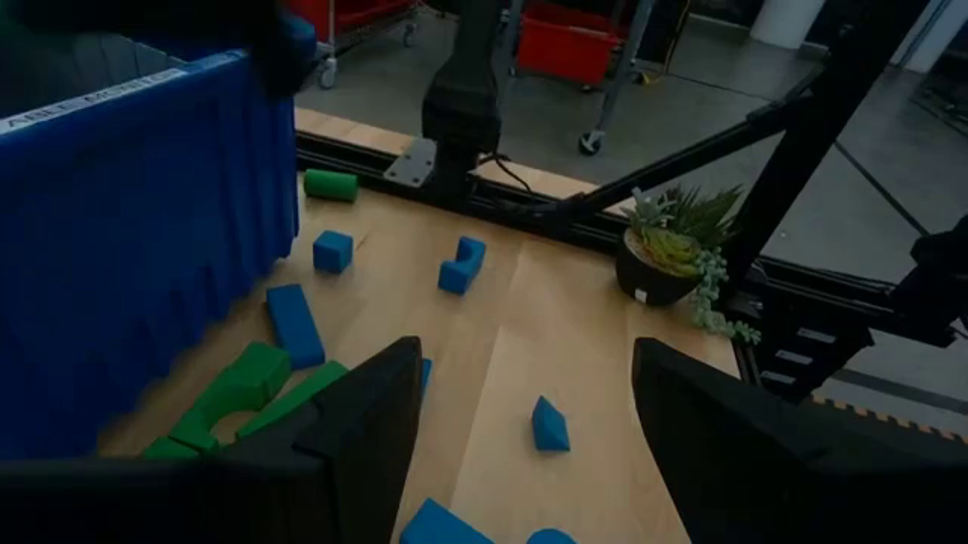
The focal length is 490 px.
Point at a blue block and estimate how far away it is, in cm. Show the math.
Position in the image: (294, 325)
Edge pixels: (275, 333), (312, 320)
Size in the image = sqrt((312 - 275)**2 + (333 - 320)**2) = 39 px
Actual size ~ 3.1 cm
Distance from the camera = focal length * actual size / size in the image = 490 * 3.1 / 39 = 38.9 cm
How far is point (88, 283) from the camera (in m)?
0.248
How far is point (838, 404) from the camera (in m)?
1.572
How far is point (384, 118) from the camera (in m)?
2.613
